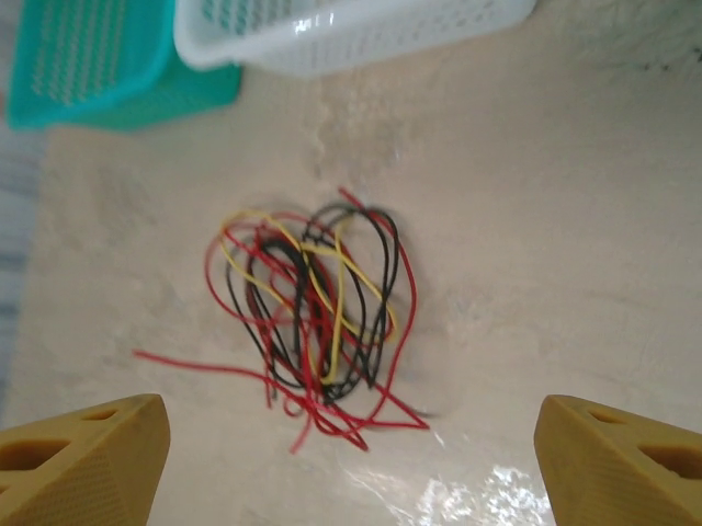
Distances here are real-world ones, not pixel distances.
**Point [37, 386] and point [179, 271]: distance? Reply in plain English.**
The vector from point [37, 386] to point [179, 271] has a length of 29.2 centimeters.

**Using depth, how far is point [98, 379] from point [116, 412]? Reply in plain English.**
The distance from point [98, 379] to point [116, 412] is 47.4 centimeters.

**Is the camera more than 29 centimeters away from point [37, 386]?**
Yes

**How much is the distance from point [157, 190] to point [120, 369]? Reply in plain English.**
The distance of point [157, 190] from point [120, 369] is about 19.8 centimeters.

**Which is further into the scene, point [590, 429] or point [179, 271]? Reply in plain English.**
Measured from the camera, the farther of point [590, 429] and point [179, 271] is point [179, 271].

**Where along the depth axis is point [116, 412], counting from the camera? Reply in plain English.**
Point [116, 412] sits 8.2 centimeters from the camera.

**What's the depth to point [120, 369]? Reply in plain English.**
From where the picture was taken, point [120, 369] is about 46.1 centimeters away.

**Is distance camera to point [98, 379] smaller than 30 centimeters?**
No

